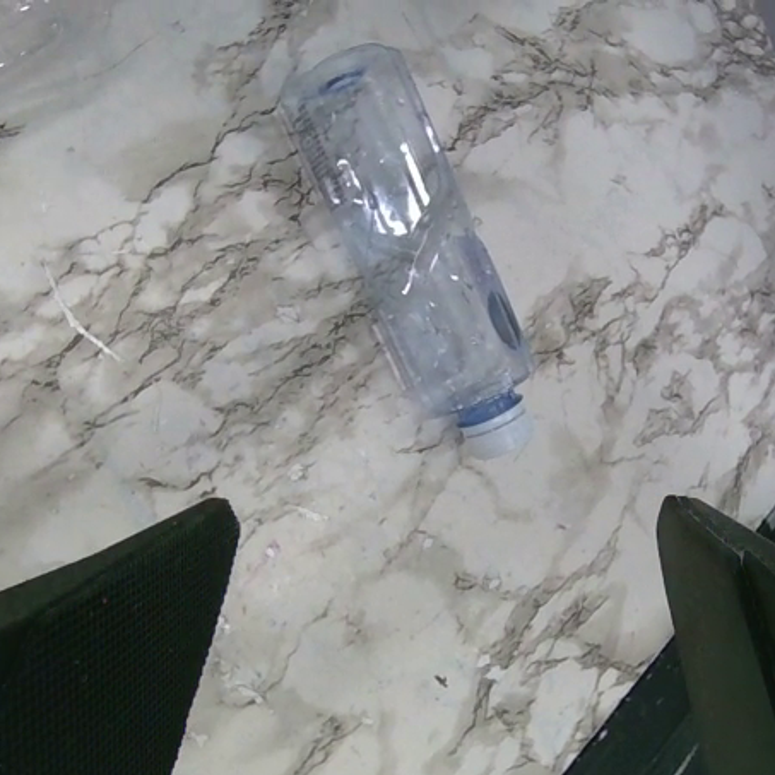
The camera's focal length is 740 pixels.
(1) How much further along its pointing direction must the tool tip go to reach the level of the bottle at (x=349, y=106)? Answer in a sentence.
Solution: Moving straight along its axis, the tool tip reaches the level of the bottle at (x=349, y=106) after 8.4 in.
(2) How far is the bottle at (x=349, y=106) laterally from where the fingertips are? Answer in a sentence.
Solution: The left-right offset of the bottle at (x=349, y=106) with respect to the end effector is 1.8 in left.
